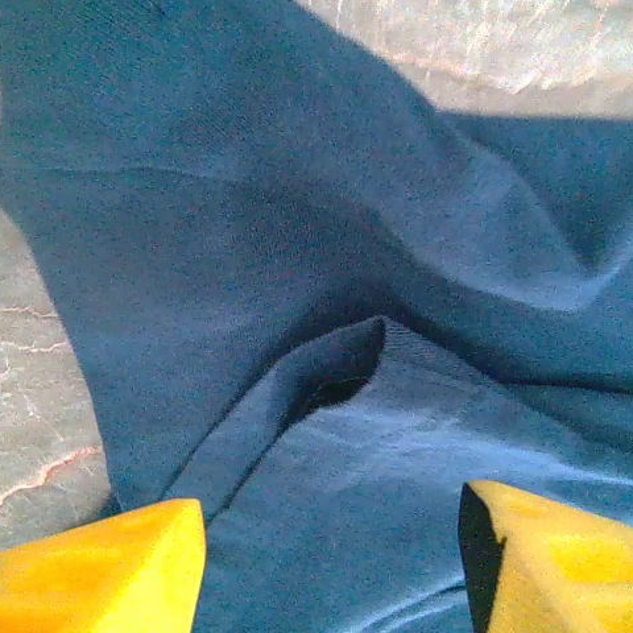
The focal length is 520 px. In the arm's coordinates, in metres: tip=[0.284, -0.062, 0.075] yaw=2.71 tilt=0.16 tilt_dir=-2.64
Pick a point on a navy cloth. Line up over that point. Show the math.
Navy cloth: pixel (346, 300)
Going straight down, the gripper lands at: (315, 405)
Error right in the picture ≈ 0.010 m
Error up in the picture ≈ 0.023 m
Picture right, in the arm's axes = (cos(yaw), sin(yaw)) = (cos(2.71), sin(2.71)) = (-0.908, 0.418)
Picture up, in the arm's axes = (-sin(yaw), cos(yaw)) = (-0.418, -0.908)
Move = error right × picture right + error up × picture up = 0.010 × (-0.908, 0.418) + 0.023 × (-0.418, -0.908) = (-0.019, -0.017) m
Goal = tip + move = (0.284, -0.062) + (-0.019, -0.017) = (0.265, -0.079) m
Distance to move = √((-0.019)² + (-0.017)²) = 0.025 m
Lined up before moving (within 0.02 m)? 0.025 ≥ 0.02, so no
